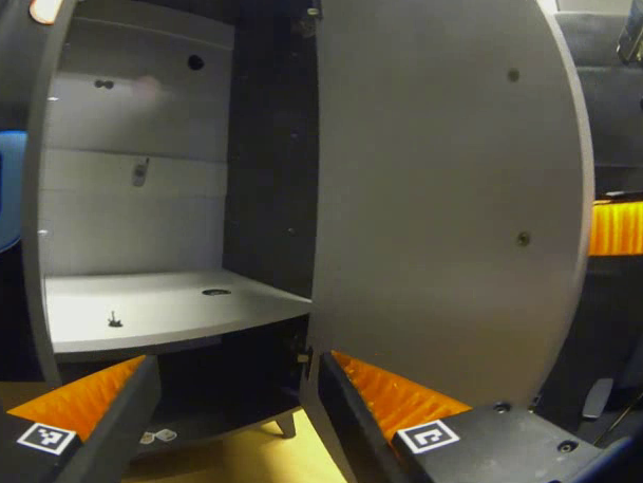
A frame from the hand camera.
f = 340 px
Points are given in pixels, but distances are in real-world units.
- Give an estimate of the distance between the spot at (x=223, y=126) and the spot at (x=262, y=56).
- Taking depth into account, the spot at (x=223, y=126) and the spot at (x=262, y=56) are 7.1 in apart.
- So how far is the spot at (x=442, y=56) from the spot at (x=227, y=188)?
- The real-world distance between the spot at (x=442, y=56) and the spot at (x=227, y=188) is approximately 19.1 in.
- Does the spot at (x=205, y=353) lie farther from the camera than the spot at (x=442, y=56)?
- Yes.
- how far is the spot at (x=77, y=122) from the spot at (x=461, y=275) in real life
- The distance separating the spot at (x=461, y=275) and the spot at (x=77, y=122) is roughly 23.8 in.
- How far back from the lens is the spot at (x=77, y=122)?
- The spot at (x=77, y=122) lies at roughly 16.3 in from the camera.
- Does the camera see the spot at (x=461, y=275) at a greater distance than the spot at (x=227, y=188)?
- No.
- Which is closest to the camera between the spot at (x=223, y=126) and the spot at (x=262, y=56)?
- Of the spot at (x=223, y=126) and the spot at (x=262, y=56), the lower depth value goes to the spot at (x=262, y=56).
